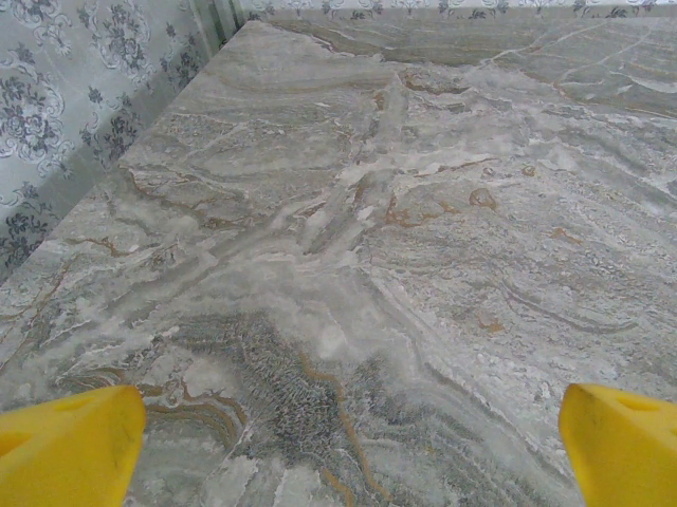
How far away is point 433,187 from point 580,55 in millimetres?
177

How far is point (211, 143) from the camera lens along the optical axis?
0.278m

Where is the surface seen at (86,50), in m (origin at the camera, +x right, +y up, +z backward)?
(-0.194, 0.154, -0.310)

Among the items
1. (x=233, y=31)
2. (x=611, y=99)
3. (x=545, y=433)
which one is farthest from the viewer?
(x=233, y=31)

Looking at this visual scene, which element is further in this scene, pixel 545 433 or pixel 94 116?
pixel 94 116

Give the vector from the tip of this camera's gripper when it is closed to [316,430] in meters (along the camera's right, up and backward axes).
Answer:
(-0.011, -0.029, -0.058)

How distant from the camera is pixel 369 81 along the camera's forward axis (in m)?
0.304

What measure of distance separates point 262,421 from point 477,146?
18.8cm

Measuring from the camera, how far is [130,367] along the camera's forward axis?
0.176m

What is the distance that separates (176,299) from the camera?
0.196 m

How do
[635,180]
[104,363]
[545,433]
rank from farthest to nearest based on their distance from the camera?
[635,180] → [104,363] → [545,433]

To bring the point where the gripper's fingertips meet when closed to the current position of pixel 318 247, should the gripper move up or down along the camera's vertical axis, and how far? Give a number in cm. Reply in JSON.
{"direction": "up", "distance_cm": 3.8}

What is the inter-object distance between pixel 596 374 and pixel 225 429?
0.139 m

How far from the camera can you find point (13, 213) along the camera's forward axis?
0.900 ft

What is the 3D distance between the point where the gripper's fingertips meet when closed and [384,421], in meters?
0.064

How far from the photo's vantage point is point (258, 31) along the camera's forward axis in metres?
0.389

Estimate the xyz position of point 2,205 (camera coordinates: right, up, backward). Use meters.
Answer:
(-0.222, 0.032, -0.268)

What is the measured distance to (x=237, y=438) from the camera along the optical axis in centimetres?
15.2

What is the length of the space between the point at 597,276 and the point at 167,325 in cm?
19.1

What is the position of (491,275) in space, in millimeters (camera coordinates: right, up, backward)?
(66, -9, -185)

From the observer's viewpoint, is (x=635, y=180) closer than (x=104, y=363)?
No

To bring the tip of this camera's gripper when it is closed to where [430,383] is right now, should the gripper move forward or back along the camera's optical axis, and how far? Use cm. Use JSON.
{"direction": "forward", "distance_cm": 6.4}

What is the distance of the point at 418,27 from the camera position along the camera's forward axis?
35.5 centimetres

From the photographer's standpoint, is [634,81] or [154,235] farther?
[634,81]

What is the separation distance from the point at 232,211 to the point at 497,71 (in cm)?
21.2

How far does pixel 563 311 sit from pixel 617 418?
0.337ft

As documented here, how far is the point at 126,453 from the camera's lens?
8.8 centimetres
